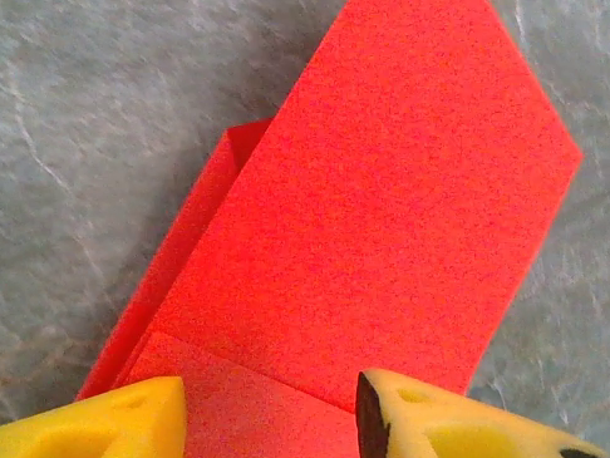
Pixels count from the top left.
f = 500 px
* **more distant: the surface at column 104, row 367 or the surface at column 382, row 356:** the surface at column 382, row 356
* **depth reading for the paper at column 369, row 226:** 0.11 m
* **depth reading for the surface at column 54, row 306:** 0.10 m
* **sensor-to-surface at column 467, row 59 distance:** 0.12 m
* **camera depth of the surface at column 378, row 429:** 0.08 m
